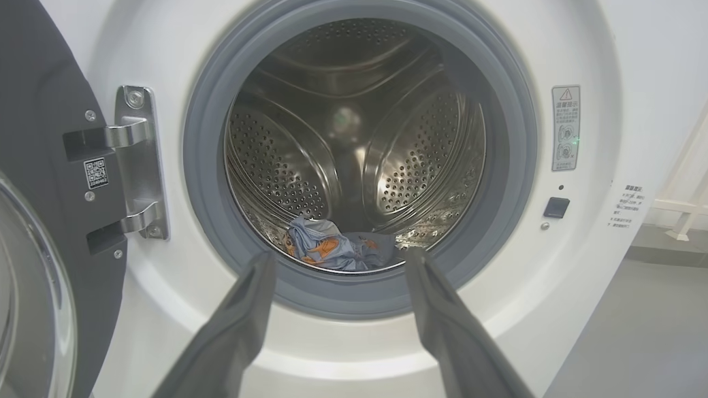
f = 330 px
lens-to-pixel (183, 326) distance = 0.339m
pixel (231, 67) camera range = 0.270m
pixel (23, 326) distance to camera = 0.172m
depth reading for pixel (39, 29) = 0.183m
